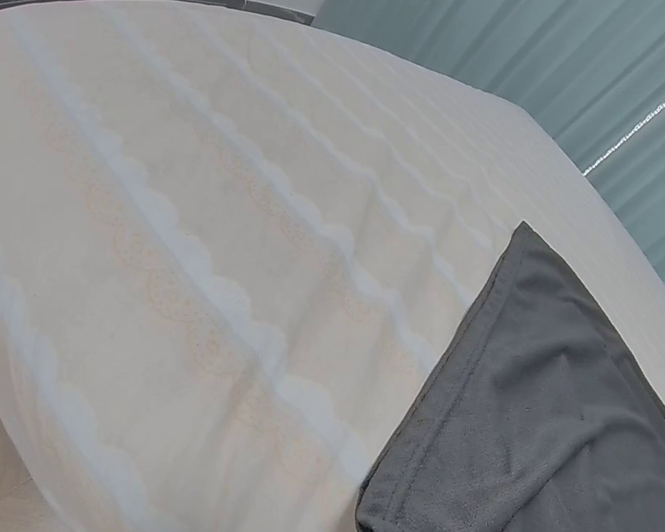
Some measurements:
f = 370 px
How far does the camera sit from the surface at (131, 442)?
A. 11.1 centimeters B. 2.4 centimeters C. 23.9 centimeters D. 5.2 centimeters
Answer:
A. 11.1 centimeters
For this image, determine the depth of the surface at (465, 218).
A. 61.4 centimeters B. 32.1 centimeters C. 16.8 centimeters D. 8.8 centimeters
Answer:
B. 32.1 centimeters
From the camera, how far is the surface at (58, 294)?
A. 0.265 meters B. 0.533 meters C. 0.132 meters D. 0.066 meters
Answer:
C. 0.132 meters
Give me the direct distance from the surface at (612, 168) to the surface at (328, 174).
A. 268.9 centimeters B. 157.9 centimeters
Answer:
B. 157.9 centimeters
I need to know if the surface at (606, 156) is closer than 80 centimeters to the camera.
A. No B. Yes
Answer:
A. No
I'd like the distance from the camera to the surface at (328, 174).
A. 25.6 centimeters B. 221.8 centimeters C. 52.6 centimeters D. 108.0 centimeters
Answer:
A. 25.6 centimeters
